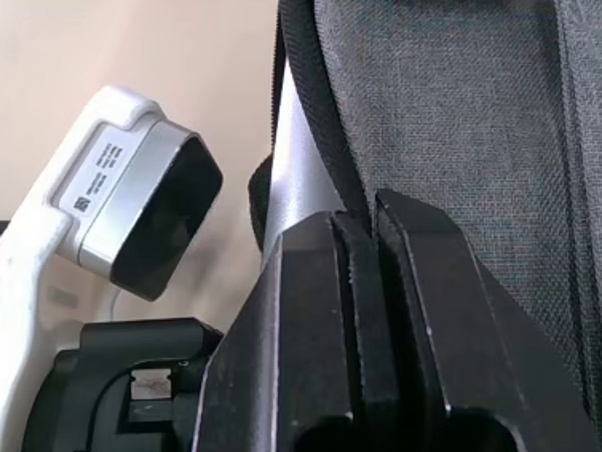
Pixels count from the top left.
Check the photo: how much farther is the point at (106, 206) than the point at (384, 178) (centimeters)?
3.7 centimeters
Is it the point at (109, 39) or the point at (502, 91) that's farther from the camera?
the point at (109, 39)
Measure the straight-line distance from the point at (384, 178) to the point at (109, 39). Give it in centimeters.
20.6 centimeters
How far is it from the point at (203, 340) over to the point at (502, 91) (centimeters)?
7.5 centimeters
